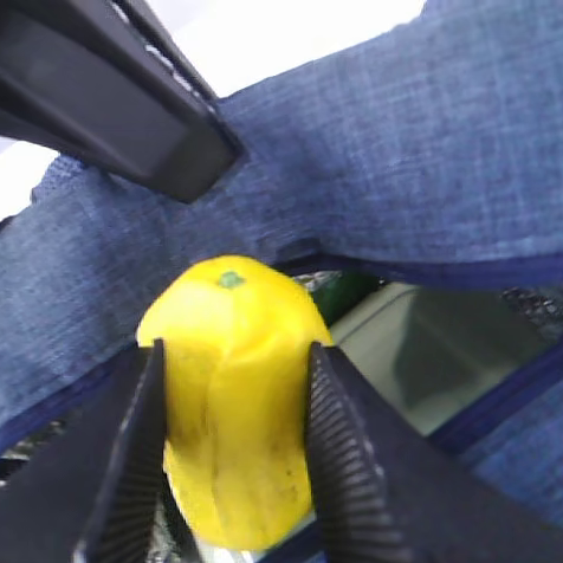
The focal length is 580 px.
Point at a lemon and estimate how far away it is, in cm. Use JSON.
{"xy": [232, 390], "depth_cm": 11.0}
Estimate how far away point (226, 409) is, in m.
0.111
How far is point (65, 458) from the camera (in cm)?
7.8
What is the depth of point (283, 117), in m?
0.133
